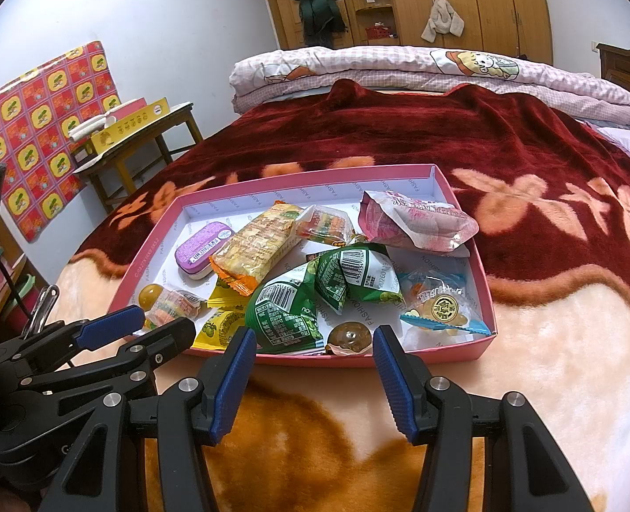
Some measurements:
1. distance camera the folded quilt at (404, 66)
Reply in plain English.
Maybe 28.4 in.
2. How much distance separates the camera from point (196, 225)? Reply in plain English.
Its depth is about 11.2 in.
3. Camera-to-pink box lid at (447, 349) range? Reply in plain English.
The pink box lid at (447, 349) sits about 4.6 in away.
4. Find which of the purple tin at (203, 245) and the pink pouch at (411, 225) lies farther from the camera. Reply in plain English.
the purple tin
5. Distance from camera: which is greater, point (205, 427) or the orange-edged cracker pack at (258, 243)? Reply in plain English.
It's the orange-edged cracker pack at (258, 243).
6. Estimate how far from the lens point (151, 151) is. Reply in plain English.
Around 54.0 in.
